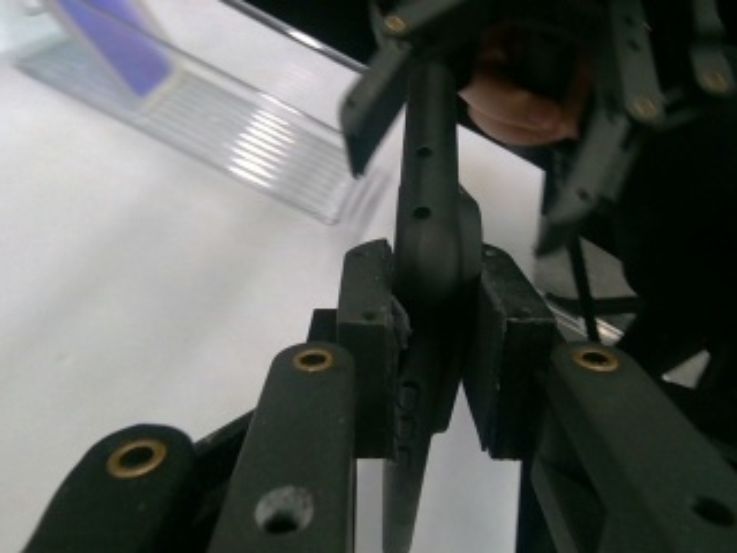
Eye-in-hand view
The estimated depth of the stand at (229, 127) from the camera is 38.1 centimeters.
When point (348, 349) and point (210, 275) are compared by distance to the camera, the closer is point (348, 349).
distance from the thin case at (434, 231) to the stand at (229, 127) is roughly 33.6 centimeters
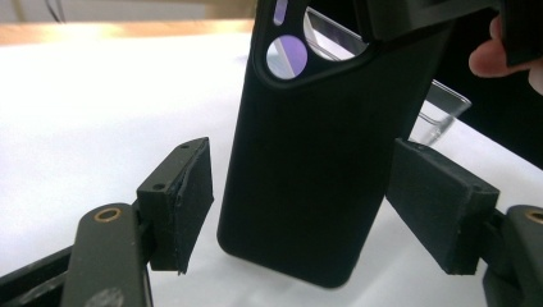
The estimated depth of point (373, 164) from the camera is 12.1 centimeters.
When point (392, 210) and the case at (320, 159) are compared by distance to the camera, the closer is the case at (320, 159).
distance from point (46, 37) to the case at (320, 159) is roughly 40.9 centimeters
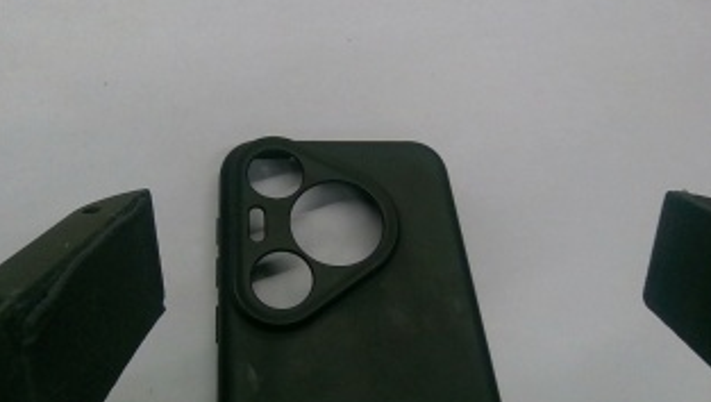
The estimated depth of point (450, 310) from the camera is 14.7 centimeters.
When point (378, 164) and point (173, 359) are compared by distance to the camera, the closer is point (173, 359).
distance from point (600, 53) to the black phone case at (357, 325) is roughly 17.9 centimeters
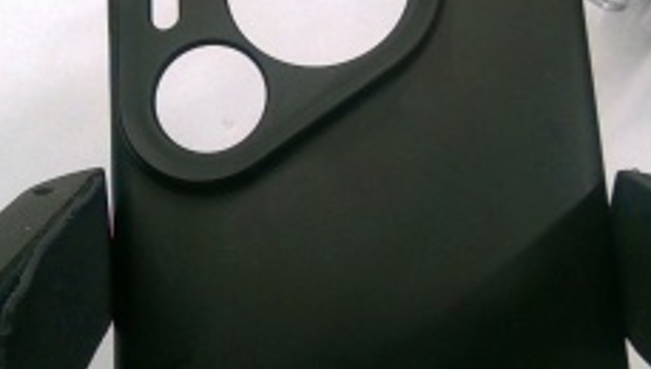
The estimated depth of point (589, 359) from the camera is 8.2 centimeters.
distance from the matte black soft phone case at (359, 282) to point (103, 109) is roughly 16.4 centimeters
